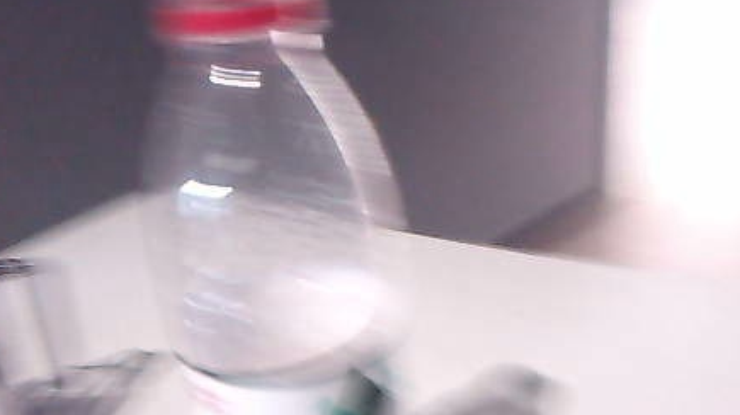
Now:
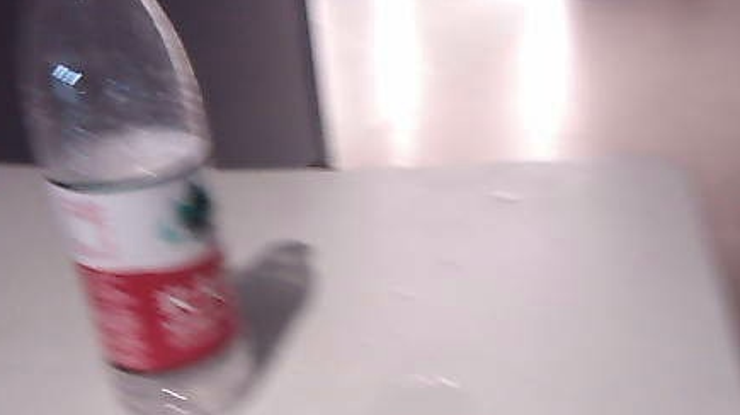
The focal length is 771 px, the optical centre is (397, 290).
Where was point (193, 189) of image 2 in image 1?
[362, 382]
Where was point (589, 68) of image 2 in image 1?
out of view
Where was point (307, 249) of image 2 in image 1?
[544, 386]
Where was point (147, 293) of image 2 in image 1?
out of view
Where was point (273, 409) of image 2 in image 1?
out of view
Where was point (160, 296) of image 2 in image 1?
out of view
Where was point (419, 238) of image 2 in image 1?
[708, 402]
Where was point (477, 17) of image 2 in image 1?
out of view
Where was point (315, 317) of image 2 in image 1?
out of view
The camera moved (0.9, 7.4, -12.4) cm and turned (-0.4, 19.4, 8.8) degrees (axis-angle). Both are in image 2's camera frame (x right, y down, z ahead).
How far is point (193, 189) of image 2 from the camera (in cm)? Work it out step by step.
Same point in image 1: (362, 382)
Lens distortion: small
With the camera's turn undone = (362, 382) rotated by (0.4, -19.4, -8.8) degrees = (103, 409)
Shift in y = 409 − 189 = 220 px
Pixels from centre = 409 − 290 = 119 px
Depth = (focal length × move down − pixels from centre × move ahead) / shift = (771 × 7.4 − 119 × (-12.4)) / 220 = (5705.4 − (-1475.6)) / 220 = 7181 / 220 = 32.6 cm
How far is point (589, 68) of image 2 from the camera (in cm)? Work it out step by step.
Same point in image 1: out of view, so can't triangulate
Depth by eye ≈ 356.3 cm
